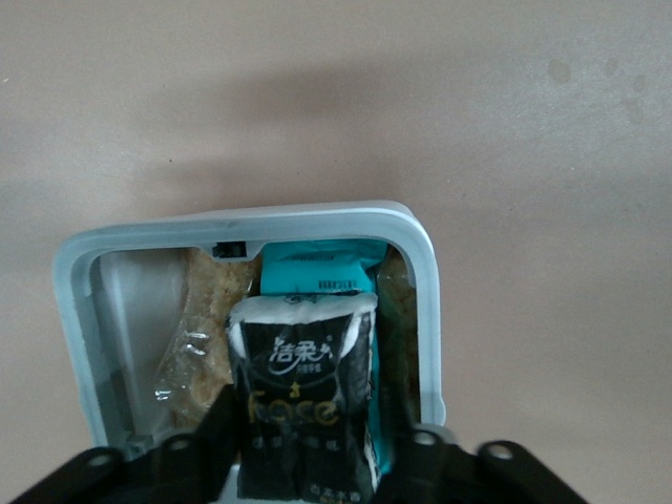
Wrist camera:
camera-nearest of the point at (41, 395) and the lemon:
can't see any lemon
closest to lens, the point at (207, 144) or the teal packet:
teal packet
black foil packet position in the image:
(302, 404)
the point at (161, 69) camera depth (centimetres):
25.6
